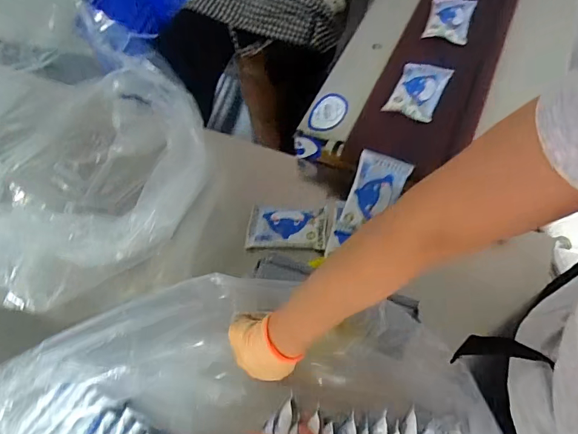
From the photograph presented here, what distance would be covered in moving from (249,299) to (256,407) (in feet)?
0.498

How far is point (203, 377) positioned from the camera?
22.06 inches

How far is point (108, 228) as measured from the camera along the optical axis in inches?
25.14

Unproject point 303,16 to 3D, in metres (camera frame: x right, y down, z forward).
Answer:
(0.041, -0.578, 1.211)

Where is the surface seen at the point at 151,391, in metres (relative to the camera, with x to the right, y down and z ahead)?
(-0.182, 0.233, 0.541)

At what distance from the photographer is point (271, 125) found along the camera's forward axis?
1660 mm

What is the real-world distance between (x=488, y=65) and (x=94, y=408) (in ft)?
2.910

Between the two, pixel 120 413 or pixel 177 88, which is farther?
pixel 177 88

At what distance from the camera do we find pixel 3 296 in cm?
69.8

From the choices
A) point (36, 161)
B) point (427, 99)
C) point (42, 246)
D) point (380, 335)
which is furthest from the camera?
point (36, 161)

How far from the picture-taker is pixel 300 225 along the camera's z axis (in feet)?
2.402

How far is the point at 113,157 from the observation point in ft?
2.822

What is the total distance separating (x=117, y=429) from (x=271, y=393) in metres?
0.201

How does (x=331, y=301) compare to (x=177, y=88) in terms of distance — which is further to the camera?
(x=177, y=88)

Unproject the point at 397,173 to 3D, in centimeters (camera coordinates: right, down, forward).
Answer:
(18.2, -7.3, 70.0)

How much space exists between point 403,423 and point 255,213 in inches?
17.08

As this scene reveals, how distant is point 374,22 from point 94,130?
0.701 m

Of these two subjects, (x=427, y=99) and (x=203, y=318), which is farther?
(x=427, y=99)

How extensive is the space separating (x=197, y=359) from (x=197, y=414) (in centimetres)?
7.5

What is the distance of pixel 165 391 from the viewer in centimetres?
54.6

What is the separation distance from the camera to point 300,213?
2.427ft

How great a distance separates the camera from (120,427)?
511 millimetres

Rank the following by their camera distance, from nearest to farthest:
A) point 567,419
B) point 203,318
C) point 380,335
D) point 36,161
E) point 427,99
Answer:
point 567,419 < point 380,335 < point 203,318 < point 427,99 < point 36,161
